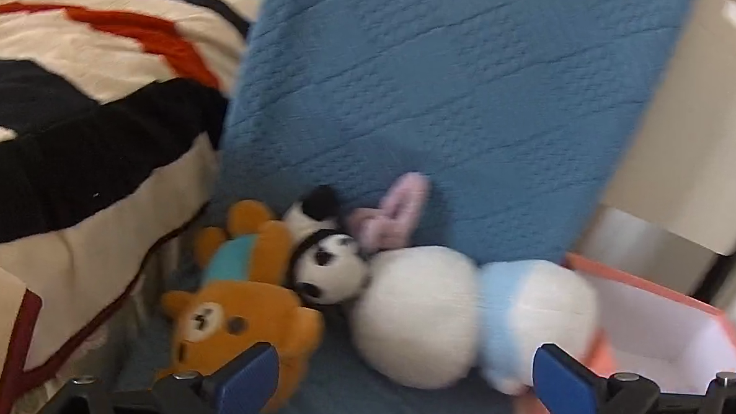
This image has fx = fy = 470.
### Say the pink box @ <656, 332> is blown leftward. Does it drift toward the edge or the middle of the image?
the middle

### Which way, right or left, is the correct direction to pan the camera to centre the pink box @ <656, 332>?
right

